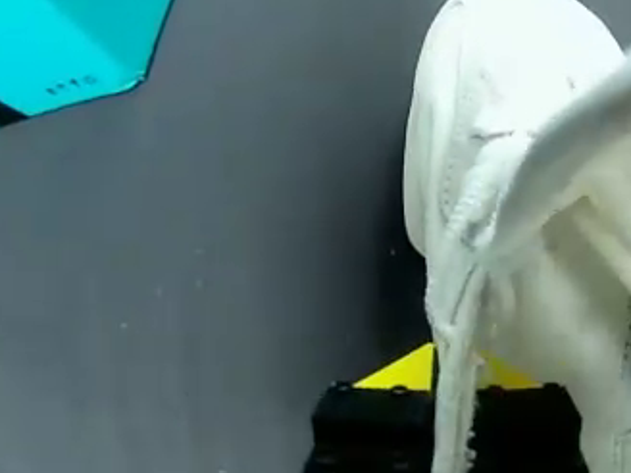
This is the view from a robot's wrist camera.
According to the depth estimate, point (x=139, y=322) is 20 centimeters from the camera.
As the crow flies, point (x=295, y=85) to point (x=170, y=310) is 13 centimeters.
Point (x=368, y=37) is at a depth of 19 centimeters.
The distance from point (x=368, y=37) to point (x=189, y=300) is 16 centimeters.
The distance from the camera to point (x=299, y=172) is 19 centimeters.
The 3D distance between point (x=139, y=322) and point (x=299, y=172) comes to 12 centimeters.
